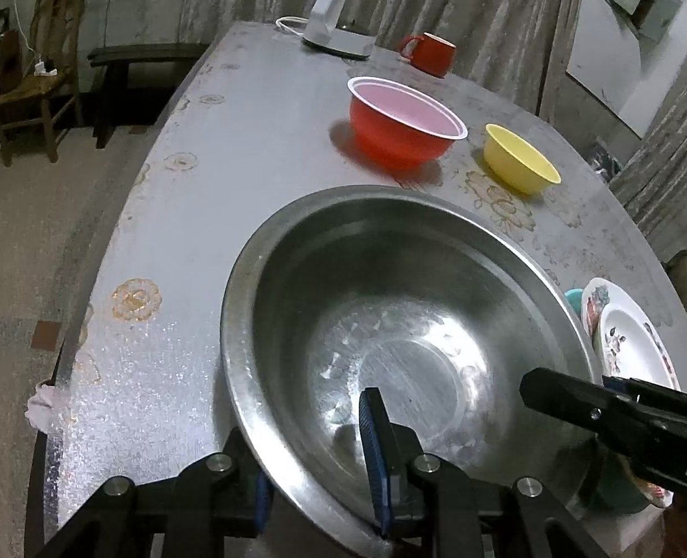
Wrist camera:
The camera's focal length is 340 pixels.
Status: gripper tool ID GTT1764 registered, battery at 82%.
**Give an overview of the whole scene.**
A large shiny metal bowl sits on a grey table with a faded floral pattern, with black gripper parts around it. Farther back are a red bowl with a pink inside, a yellow bowl and a red mug, while floral dishes are at the right. Grey curtains hang behind the table, and a wooden chair and a dark bench stand at the left.

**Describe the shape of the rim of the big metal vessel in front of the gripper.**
The rim is round.

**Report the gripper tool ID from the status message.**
The gripper tool ID is GTT1764.

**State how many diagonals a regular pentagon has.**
A regular pentagon has five diagonals.

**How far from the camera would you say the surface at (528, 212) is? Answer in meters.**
0.345 metres.

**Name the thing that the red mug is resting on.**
The grey patterned table

